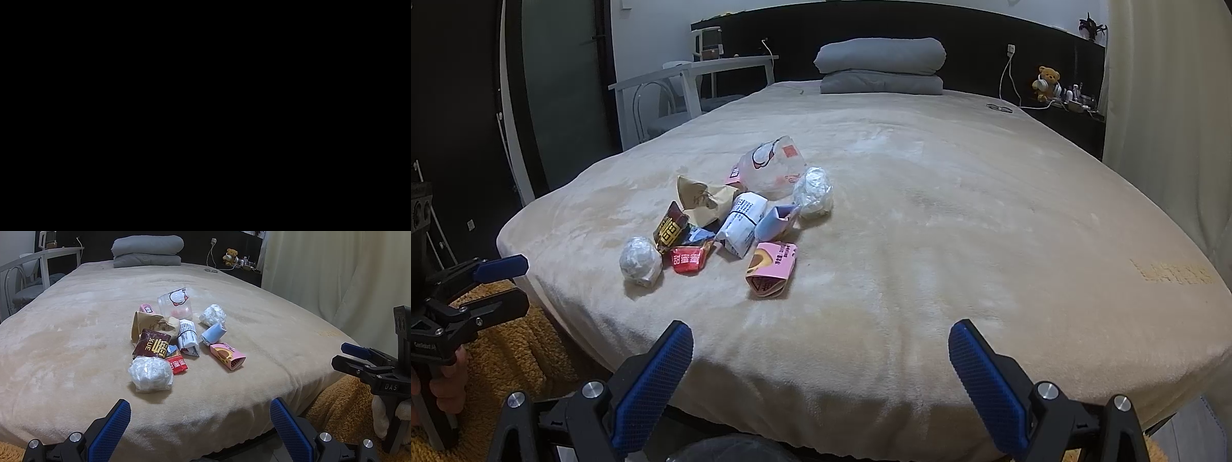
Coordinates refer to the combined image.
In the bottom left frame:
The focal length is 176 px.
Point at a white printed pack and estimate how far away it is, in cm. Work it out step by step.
Pixel: (189, 338)
Opposite edges: (176, 338), (197, 337)
Size in the image = sqrt((197 - 176)^2 + (338 - 337)^2) = 21 px
True size: about 4.1 cm
Distance = focal length * true size / size in the image = 176 * 4.1 / 21 = 34.4 cm
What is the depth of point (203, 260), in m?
2.006
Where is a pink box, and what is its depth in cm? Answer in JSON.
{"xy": [228, 356], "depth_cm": 31.3}
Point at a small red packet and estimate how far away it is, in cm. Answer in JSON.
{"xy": [177, 364], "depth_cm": 28.8}
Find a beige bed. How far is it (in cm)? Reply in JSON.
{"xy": [59, 339], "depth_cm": 28.4}
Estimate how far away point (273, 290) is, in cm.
194.3
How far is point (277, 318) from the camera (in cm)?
61.2
